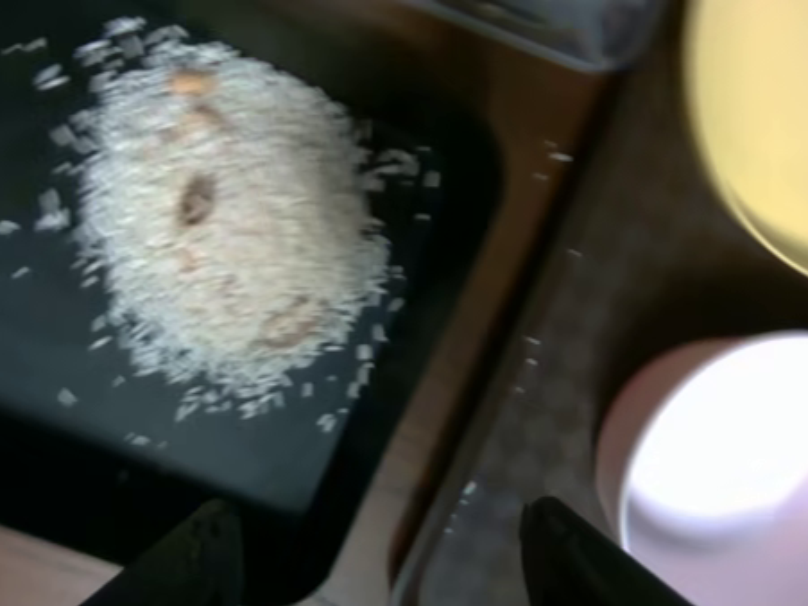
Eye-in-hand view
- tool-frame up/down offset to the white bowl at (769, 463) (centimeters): 9.3 down
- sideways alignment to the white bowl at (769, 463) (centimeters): 17.1 to the right
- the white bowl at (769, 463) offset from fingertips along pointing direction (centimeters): 12.9
